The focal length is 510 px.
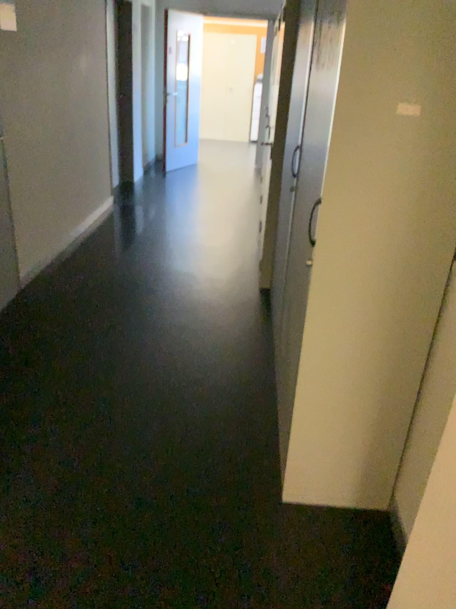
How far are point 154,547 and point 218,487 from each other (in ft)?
1.19

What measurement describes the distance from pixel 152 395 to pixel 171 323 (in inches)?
28.9

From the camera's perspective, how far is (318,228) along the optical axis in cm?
154

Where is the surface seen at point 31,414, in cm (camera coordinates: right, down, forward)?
(-88, 52, 230)

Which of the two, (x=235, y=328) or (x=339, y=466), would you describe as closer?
(x=339, y=466)

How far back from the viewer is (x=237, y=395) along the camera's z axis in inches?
100

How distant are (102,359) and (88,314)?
550mm

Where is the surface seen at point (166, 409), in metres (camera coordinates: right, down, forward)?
(-0.29, 0.52, 2.41)

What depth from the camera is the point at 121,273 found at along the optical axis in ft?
12.6

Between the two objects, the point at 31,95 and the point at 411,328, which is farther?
the point at 31,95

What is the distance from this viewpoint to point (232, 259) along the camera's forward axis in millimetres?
4188

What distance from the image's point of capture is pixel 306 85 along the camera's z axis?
2.08 m

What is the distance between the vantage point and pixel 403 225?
4.78 feet

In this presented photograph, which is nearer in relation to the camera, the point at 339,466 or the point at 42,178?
the point at 339,466

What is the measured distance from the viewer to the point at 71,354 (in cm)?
278

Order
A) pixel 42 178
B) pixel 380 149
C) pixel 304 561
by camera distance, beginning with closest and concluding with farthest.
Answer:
pixel 380 149, pixel 304 561, pixel 42 178

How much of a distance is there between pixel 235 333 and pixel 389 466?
1427mm

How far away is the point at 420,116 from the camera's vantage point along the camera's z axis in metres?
1.34

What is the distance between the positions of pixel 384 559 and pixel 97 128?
4.33 meters

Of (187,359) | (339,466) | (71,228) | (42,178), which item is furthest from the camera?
(71,228)

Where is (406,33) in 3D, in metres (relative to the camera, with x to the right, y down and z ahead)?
(0.45, -0.66, 1.27)

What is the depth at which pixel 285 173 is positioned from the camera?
9.84 feet

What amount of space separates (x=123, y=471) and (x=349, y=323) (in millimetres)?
1101
